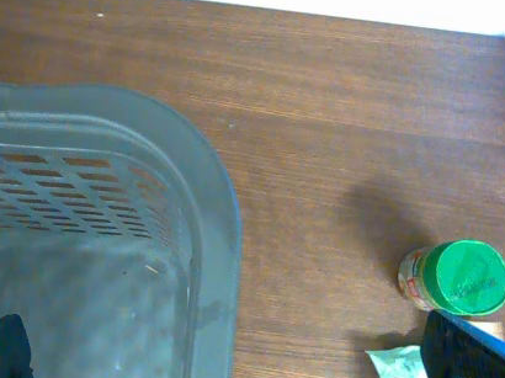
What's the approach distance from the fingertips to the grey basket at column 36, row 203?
21.0 centimeters
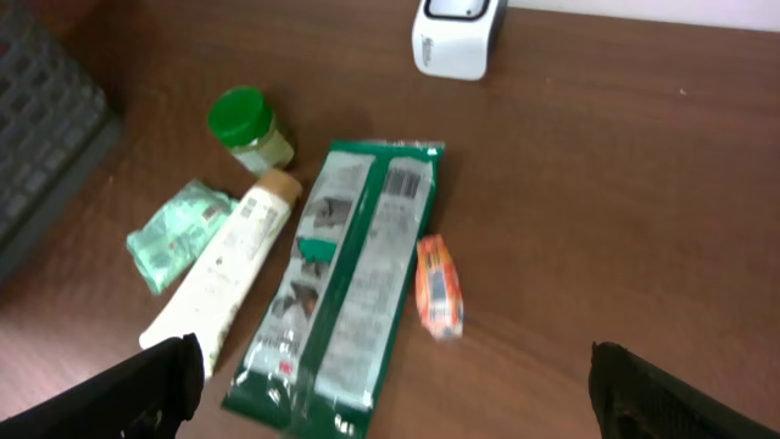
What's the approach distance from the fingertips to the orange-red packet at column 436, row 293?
18.7 centimeters
